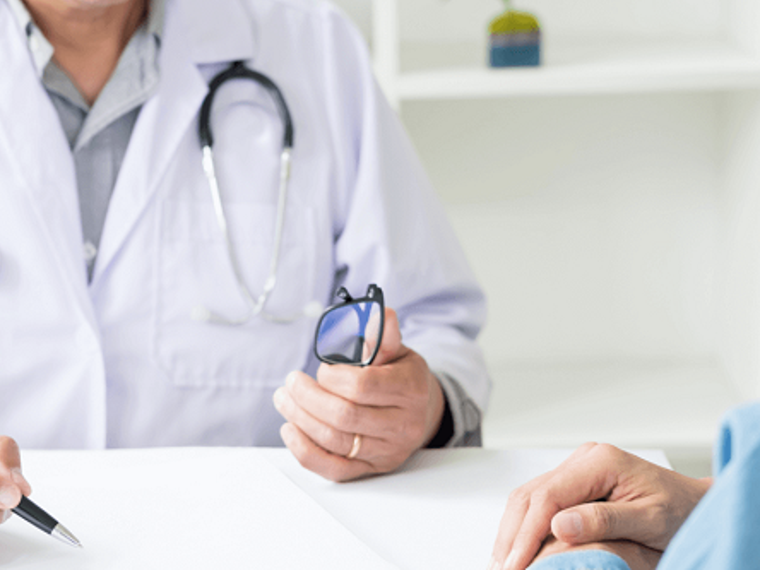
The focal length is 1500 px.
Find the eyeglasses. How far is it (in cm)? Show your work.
Pixel: (351, 329)
Opposite edges: (327, 363), (379, 286)
Apparent size = sqrt((379 - 327)**2 + (363 - 286)**2) = 93 px
Physical size ~ 5.4 cm
Depth = focal length * physical size / apparent size = 1500 * 5.4 / 93 = 87.1 cm
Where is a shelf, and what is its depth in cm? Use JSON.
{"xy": [577, 69], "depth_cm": 138.5}
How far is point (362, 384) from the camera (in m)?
0.88
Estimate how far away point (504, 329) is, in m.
1.64
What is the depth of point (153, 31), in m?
1.10
